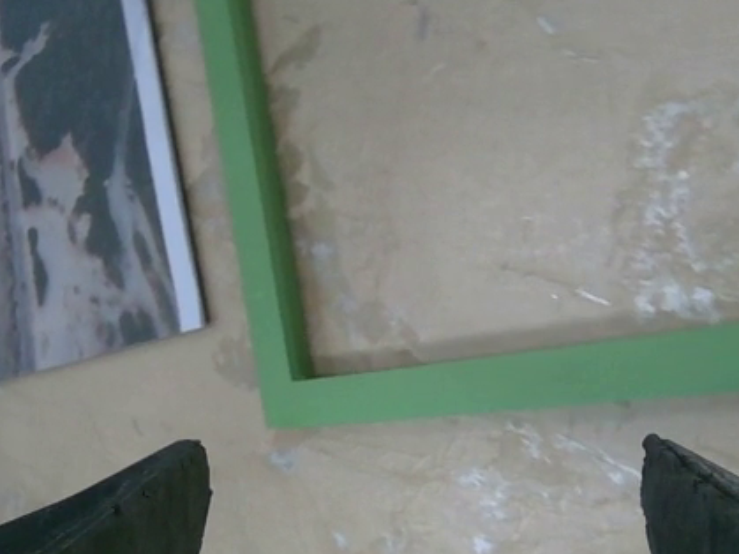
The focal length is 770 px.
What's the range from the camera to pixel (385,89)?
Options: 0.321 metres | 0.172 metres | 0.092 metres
0.321 metres
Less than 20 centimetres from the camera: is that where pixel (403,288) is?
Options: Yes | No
No
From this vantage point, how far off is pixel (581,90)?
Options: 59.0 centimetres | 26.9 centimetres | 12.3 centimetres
26.9 centimetres
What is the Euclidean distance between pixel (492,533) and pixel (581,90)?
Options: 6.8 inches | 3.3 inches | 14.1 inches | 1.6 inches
6.8 inches
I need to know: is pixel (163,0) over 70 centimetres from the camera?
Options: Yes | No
No
